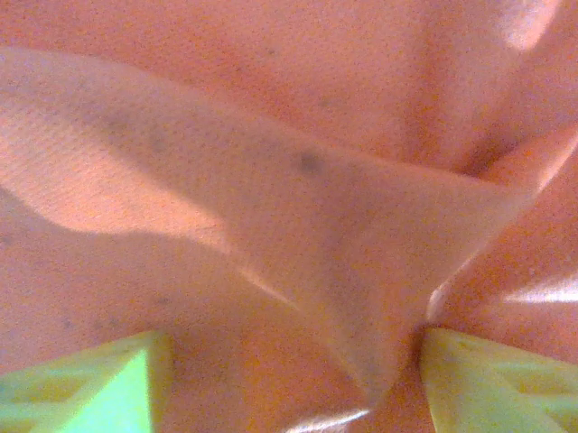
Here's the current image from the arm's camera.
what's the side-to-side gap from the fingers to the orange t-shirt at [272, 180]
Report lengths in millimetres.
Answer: Something like 6 mm to the left.
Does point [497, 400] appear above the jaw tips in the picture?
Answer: No.
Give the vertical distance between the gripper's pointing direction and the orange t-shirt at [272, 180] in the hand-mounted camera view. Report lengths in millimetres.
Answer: 43 mm up relative to the gripper axis.
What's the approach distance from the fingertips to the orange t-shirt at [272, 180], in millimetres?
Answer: Estimated 11 mm.
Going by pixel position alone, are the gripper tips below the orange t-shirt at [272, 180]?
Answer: Yes.
